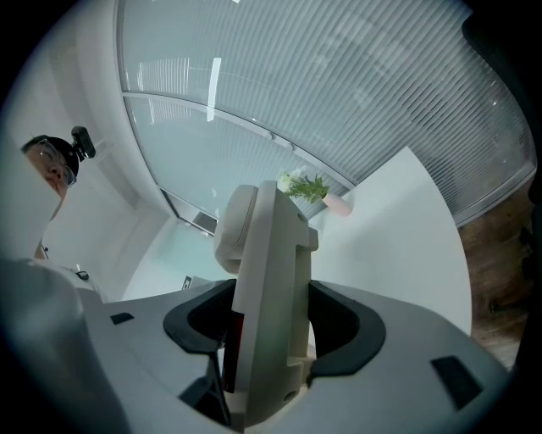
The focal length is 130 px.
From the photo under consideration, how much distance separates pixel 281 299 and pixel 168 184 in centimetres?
144.0

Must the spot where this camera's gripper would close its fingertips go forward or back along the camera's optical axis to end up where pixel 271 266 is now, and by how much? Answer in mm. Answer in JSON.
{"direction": "back", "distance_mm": 27}

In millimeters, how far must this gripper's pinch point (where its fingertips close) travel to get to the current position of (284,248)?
36

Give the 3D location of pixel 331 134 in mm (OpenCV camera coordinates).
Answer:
(219, -299, 401)

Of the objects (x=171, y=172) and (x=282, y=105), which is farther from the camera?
(x=171, y=172)

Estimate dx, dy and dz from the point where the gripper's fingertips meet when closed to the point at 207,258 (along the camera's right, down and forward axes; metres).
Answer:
(-0.936, 0.566, 1.584)

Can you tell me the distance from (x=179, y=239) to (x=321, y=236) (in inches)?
77.47

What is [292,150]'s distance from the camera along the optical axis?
0.49 metres

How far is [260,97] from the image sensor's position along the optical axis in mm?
372

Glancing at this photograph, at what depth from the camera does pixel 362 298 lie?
2.38 inches

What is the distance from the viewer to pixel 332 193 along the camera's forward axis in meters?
0.44

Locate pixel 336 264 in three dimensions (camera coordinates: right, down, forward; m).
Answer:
(0.216, 0.162, 0.386)

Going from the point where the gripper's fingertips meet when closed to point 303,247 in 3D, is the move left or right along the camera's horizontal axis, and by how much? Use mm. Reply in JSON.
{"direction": "right", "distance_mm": 34}

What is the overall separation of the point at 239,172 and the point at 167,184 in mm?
925

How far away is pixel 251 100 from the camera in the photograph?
385mm

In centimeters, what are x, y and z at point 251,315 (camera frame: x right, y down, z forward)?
(-1.2, 5.9, 6.3)

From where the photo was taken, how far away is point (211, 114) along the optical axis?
45.1 cm

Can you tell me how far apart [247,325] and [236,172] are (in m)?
0.72

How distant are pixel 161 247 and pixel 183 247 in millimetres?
346

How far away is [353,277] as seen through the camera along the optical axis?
0.29 m

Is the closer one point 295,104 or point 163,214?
point 295,104

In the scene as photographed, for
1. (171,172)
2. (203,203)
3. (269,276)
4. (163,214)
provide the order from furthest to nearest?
(163,214) → (203,203) → (171,172) → (269,276)

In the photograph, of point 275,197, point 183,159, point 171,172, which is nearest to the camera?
point 275,197

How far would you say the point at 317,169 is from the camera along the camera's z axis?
0.52 metres

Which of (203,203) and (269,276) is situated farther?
(203,203)

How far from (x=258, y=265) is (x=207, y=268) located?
1939mm

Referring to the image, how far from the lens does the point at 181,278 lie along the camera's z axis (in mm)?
1440
